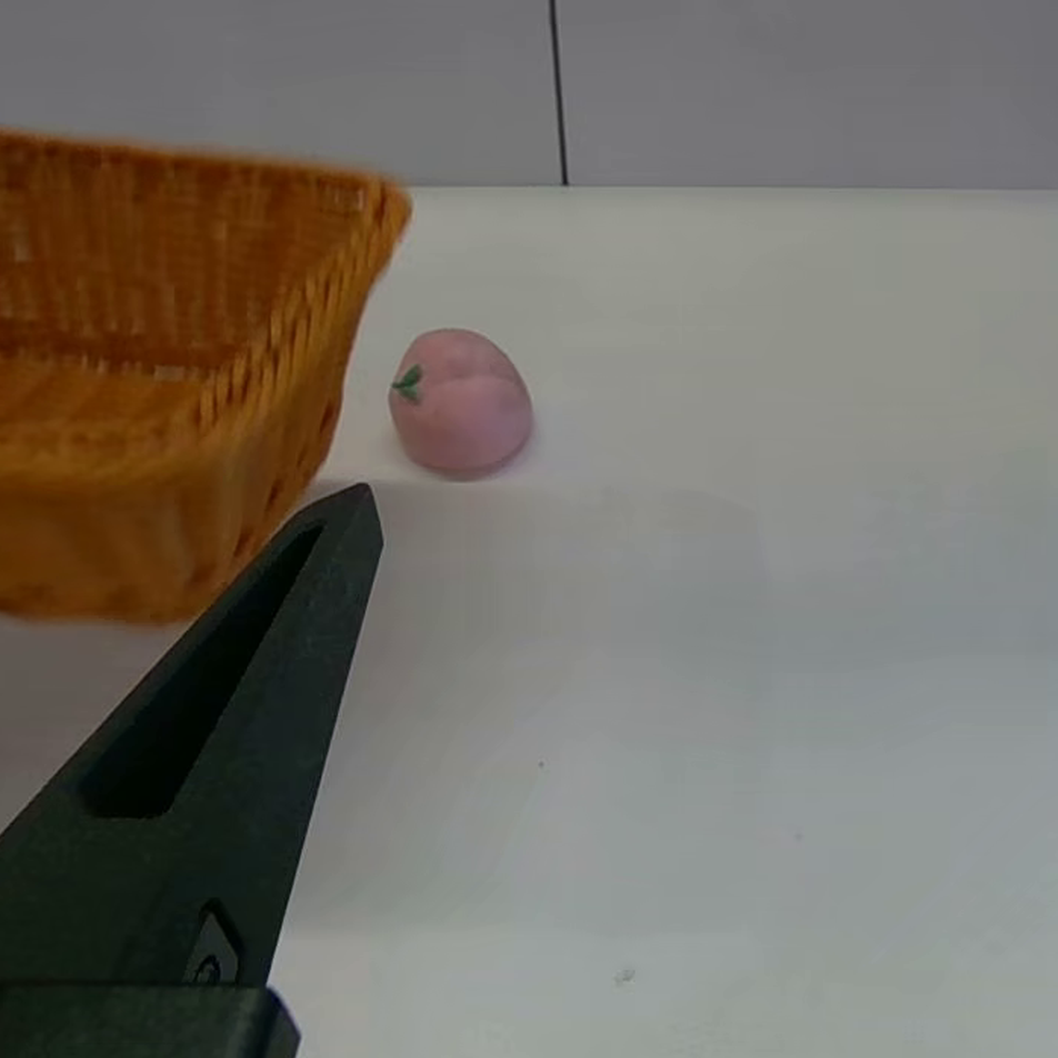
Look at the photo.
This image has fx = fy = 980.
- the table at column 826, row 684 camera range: 331 mm.
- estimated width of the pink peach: 60 mm.
